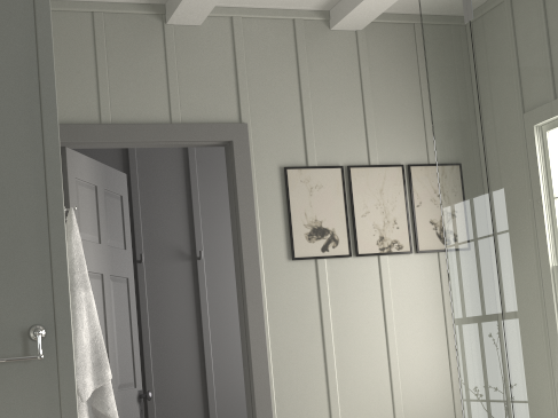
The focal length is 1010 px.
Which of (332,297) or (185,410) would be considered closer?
(332,297)

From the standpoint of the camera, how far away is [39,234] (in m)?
3.55

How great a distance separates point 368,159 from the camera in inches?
203

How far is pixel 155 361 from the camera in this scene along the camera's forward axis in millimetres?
5949

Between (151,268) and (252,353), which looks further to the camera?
(151,268)

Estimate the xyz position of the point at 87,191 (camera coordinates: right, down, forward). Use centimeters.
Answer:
(-91, -8, 490)

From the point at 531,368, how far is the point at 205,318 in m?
3.42

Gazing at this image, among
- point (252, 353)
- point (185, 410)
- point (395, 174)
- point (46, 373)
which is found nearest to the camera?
point (46, 373)

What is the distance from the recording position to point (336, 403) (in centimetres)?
487

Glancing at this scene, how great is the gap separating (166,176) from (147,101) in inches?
53.8

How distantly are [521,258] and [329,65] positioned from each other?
8.11 feet

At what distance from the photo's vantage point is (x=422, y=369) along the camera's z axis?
506cm

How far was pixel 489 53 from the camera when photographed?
3.02 m

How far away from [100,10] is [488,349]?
2.65m

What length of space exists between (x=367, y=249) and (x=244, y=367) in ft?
2.79

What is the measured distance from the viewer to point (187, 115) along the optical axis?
4874mm

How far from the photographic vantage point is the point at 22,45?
364cm

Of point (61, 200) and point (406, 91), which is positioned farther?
point (406, 91)

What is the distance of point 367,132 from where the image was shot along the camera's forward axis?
516 cm

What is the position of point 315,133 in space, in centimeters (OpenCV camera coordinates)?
(19, -38, 508)

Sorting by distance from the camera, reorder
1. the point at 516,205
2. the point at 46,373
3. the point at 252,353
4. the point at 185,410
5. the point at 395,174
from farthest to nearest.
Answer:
the point at 185,410 → the point at 395,174 → the point at 252,353 → the point at 46,373 → the point at 516,205

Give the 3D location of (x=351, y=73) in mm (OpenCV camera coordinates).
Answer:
(372, -690, 5195)

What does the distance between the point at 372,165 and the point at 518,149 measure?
7.38ft
